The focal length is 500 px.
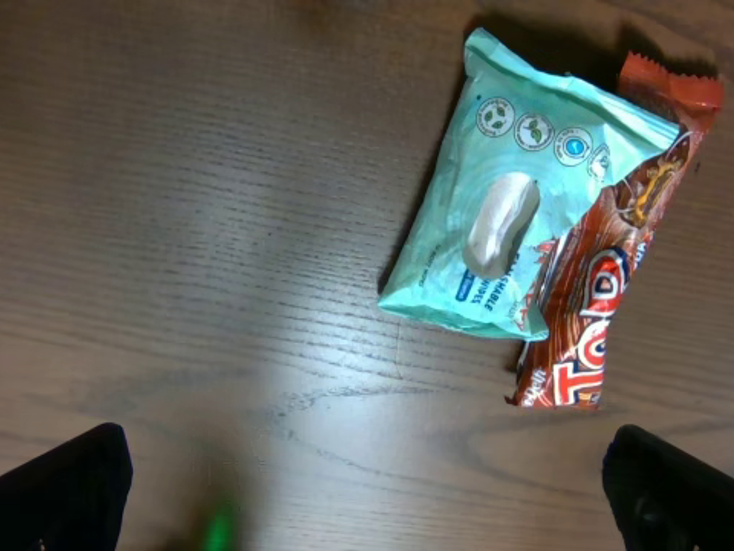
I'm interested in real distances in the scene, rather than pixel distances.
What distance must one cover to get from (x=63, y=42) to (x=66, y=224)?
0.259 feet

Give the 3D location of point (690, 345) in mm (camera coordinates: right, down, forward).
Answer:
(178, 38, 272)

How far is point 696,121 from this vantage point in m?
0.196

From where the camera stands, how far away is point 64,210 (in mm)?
225

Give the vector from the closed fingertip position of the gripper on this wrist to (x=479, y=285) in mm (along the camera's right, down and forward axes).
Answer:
(47, -30, 110)

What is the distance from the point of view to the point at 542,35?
0.197m

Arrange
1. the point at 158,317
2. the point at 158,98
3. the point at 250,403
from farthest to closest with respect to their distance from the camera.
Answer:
1. the point at 250,403
2. the point at 158,317
3. the point at 158,98

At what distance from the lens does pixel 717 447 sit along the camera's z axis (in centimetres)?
31.1

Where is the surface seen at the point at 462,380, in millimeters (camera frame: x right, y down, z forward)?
(54, 59, 279)

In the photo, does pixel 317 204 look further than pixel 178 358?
No

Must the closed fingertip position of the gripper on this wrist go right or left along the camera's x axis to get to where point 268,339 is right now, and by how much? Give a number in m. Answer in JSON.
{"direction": "left", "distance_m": 0.051}

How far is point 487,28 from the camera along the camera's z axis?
0.196m

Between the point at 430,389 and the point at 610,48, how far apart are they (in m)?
0.187

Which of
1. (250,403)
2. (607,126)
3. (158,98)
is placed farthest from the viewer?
(250,403)

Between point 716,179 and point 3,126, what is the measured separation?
31.5 cm

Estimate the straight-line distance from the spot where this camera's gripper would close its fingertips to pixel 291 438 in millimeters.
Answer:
215

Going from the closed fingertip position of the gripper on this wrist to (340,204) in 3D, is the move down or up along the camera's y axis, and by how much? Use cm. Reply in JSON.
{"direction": "up", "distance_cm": 6.6}

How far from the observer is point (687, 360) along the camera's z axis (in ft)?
0.908

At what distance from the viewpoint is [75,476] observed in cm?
7.8

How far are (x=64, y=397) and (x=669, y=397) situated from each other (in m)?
0.347

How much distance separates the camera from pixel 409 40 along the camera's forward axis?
0.644 ft

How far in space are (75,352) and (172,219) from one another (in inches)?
3.92

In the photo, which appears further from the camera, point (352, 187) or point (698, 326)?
point (698, 326)

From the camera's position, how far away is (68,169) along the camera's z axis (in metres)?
0.216

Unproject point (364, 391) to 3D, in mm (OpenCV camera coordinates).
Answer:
(-1, 65, 280)

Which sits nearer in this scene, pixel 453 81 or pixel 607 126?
pixel 607 126

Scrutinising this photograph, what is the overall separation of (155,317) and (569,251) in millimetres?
203
